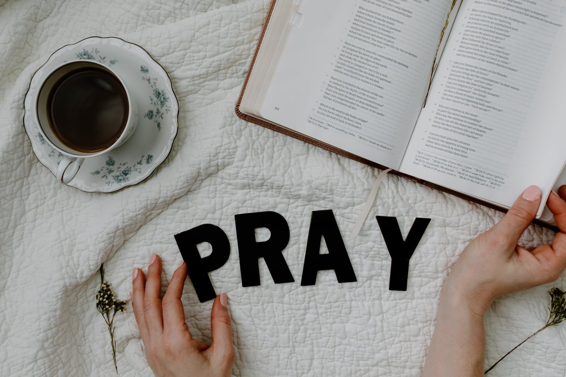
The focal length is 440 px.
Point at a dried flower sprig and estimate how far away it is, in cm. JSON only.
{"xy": [107, 307], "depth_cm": 45.5}
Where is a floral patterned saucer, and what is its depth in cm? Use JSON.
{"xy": [148, 124], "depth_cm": 41.9}
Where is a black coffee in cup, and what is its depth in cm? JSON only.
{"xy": [87, 109], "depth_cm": 40.4}
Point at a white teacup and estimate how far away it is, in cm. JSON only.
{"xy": [51, 134], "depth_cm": 38.3}
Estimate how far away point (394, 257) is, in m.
0.448
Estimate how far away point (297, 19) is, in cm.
40.5
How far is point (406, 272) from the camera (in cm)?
45.1
